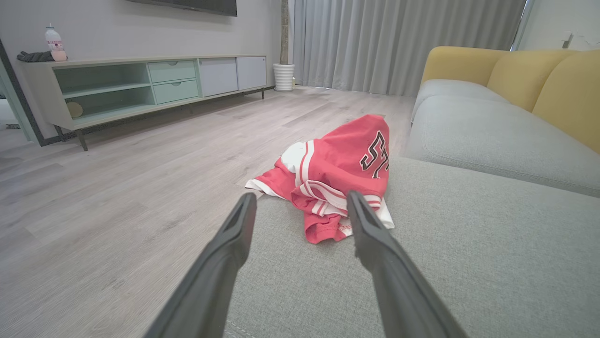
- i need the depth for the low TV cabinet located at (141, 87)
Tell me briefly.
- Depth: 159.1 cm.
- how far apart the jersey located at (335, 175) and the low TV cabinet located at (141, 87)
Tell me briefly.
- I'd say 186.4 cm.
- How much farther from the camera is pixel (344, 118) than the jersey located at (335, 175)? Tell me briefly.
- The gap is 193.4 cm.
